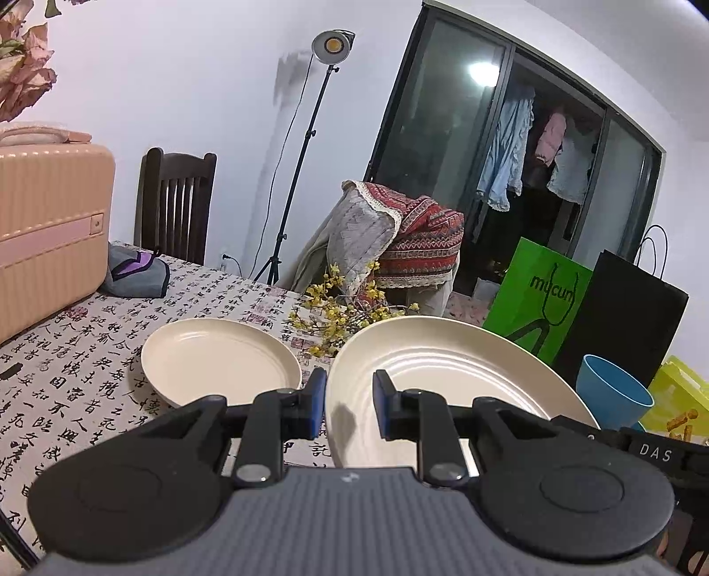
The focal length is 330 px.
Depth order question: does the spot at (270, 415) come after the spot at (166, 151) going away from the camera? Return a boolean.
Answer:
False
Depth order question: does the spot at (505, 171) come after the spot at (134, 356) going away from the camera? Return a boolean.
Answer:
True
Depth order question: does the spot at (494, 219) come after the spot at (423, 370) going away from the camera? Return a boolean.
Answer:
True
What's the camera depth reading for the spot at (585, 350)? Use centimeters.
Answer:
Approx. 62.3 centimeters
How far is the spot at (423, 370) to the spot at (505, 171)? Use centimeters.
Answer:
Approx. 276.8 centimeters
